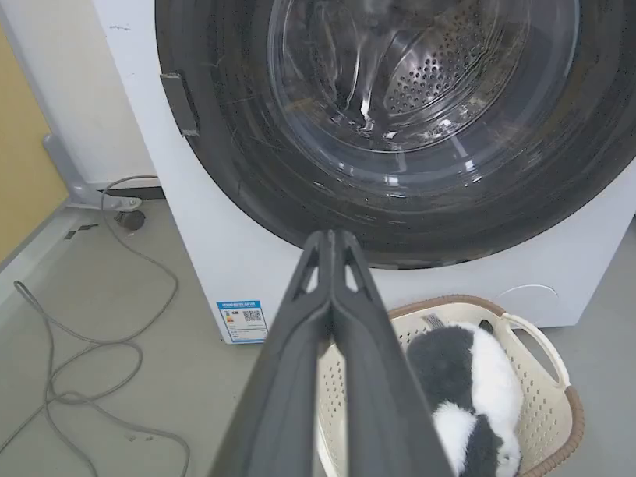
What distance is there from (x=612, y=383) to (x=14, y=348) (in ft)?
3.581

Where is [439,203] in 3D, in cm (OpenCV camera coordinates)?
(14.6, -4.2, 45.1)

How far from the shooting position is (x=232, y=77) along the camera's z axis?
1.226 ft

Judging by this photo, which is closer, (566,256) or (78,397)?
(566,256)

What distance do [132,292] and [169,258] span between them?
0.115m

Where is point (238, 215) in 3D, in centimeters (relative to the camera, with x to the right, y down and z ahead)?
(-10.3, -3.0, 49.6)

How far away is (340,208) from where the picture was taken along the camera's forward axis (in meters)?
0.462

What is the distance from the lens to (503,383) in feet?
1.558

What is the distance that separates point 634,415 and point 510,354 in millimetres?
231

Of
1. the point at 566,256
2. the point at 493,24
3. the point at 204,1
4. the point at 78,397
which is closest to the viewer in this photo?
the point at 204,1

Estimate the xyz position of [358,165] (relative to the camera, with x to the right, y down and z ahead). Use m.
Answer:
(0.050, -0.092, 0.474)

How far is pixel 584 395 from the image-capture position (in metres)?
0.571

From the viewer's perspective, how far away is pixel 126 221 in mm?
1030

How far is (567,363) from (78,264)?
1073mm

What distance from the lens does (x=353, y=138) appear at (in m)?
0.462

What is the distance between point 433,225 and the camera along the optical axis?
1.503 ft

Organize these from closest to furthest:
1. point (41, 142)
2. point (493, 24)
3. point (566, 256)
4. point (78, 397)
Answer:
point (493, 24) < point (566, 256) < point (78, 397) < point (41, 142)

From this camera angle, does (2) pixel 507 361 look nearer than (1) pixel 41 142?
Yes

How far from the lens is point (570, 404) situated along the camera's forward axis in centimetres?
41.8

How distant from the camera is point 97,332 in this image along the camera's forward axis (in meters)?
0.791

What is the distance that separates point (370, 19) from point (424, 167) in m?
0.184

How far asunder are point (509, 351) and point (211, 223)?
1.450 ft

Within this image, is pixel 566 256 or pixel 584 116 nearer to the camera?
pixel 584 116
